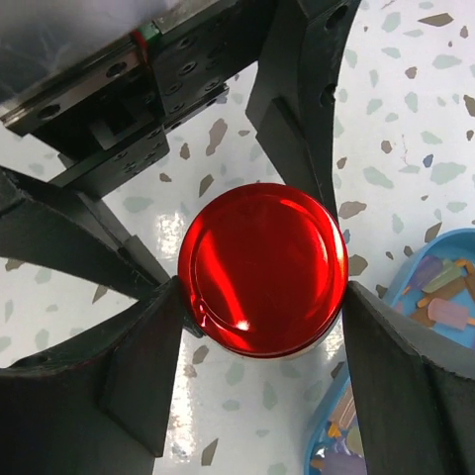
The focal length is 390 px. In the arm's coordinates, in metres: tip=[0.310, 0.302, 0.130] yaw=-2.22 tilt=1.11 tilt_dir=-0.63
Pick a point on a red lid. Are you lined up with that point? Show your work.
Red lid: at (263, 272)
Where the gripper would land if it went straight down: (262, 290)
Offset right in the picture ≈ 0.001 m
Offset up in the picture ≈ 0.006 m
Picture right, in the arm's axes = (cos(yaw), sin(yaw)) = (cos(-2.22), sin(-2.22)) = (-0.605, -0.797)
Picture up, in the arm's axes = (-sin(yaw), cos(yaw)) = (0.797, -0.605)
Move = offset right × picture right + offset up × picture up = 0.001 × (-0.605, -0.797) + 0.006 × (0.797, -0.605) = (0.004, -0.004) m
New position = tip + move = (0.310, 0.302) + (0.004, -0.004) = (0.314, 0.298) m
Distance to move = √(0.004² + (-0.004)²) = 0.006 m
Lined up (within 0.02 m)? 0.006 < 0.02, so yes
